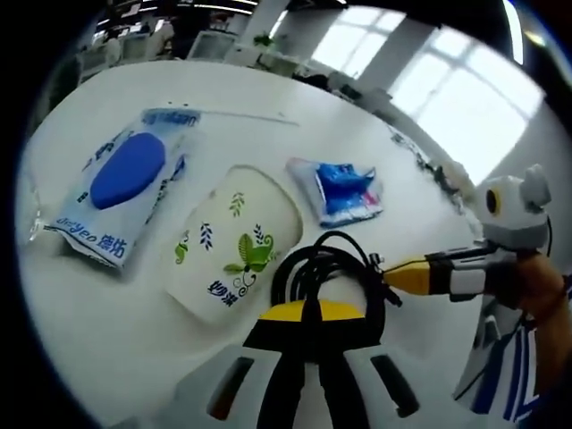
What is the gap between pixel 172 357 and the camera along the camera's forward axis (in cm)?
7.3

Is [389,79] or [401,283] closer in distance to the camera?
[401,283]

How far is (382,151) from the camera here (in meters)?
0.543

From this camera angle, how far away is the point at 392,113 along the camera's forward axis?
205.7 centimetres

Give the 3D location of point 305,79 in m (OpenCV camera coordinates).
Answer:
(0.002, -1.816, 1.948)

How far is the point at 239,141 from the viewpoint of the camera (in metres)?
0.235

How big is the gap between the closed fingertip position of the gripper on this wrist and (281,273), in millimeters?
29

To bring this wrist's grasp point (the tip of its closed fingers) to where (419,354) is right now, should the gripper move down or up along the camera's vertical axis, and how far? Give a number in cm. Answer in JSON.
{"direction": "down", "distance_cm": 10.6}

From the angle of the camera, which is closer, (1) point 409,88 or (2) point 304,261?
(2) point 304,261

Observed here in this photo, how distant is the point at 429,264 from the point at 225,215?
15.9 centimetres

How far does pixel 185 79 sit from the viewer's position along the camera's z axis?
31.2 centimetres

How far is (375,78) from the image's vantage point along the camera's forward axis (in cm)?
210.5

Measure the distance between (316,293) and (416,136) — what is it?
8.187 feet

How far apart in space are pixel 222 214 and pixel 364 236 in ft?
0.603

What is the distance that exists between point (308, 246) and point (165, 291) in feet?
0.432

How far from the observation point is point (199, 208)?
0.295 ft

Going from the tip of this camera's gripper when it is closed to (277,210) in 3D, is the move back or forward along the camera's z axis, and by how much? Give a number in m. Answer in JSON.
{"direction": "back", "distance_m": 0.022}

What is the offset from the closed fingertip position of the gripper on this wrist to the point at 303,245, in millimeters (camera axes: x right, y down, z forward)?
(1, -27, 54)

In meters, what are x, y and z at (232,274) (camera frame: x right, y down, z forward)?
(-0.033, 0.025, 0.081)

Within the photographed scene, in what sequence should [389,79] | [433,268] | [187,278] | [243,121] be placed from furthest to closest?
[389,79], [243,121], [433,268], [187,278]

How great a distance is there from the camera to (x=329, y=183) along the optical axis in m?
0.213

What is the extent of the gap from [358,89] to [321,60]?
1.429 metres

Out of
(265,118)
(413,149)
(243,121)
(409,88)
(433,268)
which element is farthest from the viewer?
(409,88)

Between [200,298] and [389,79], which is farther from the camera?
[389,79]

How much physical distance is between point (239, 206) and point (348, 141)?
40.9 centimetres

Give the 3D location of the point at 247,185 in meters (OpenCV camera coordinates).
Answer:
(-0.031, -0.019, 0.098)

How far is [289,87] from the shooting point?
1.917ft
